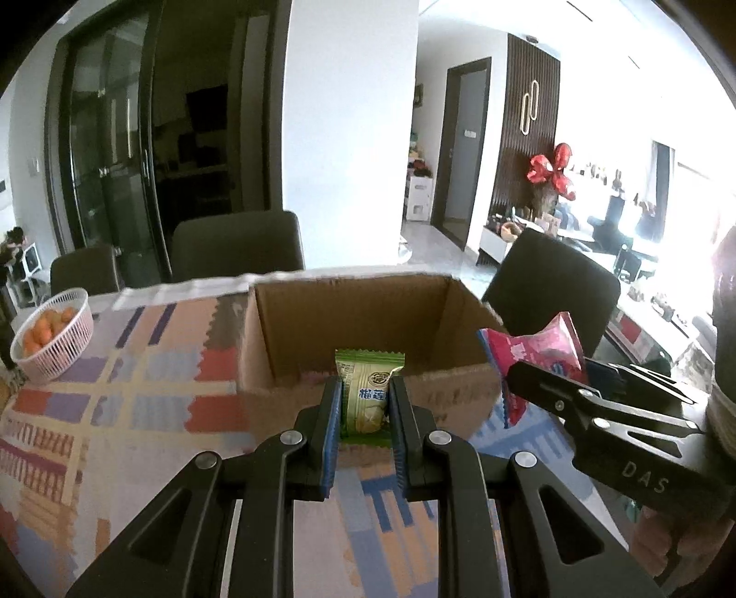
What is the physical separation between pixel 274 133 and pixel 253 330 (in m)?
1.16

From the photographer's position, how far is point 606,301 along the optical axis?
498mm

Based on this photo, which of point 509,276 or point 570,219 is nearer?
point 509,276

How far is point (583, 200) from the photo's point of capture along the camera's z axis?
8.004ft

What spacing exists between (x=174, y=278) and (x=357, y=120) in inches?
39.88

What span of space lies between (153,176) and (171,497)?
1657 mm

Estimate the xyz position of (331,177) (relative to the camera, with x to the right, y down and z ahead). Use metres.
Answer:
(-0.156, -0.633, 1.214)

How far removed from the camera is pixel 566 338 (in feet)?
0.48

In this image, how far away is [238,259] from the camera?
2.251 ft

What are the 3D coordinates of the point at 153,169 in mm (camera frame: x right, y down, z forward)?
(-1112, -757, 1033)

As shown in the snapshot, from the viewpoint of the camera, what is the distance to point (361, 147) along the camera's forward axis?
3.794ft

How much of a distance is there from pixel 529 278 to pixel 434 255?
79.69 inches

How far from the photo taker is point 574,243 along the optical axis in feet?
7.89

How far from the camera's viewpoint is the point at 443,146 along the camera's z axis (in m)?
2.93

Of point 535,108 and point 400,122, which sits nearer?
point 400,122

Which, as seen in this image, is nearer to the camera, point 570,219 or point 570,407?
point 570,407

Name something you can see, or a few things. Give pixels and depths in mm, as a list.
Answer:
- green snack packet (368, 395): 111 mm
- open cardboard box (363, 322): 335 mm
- patterned tablecloth (137, 368): 349 mm

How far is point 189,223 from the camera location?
2.087ft
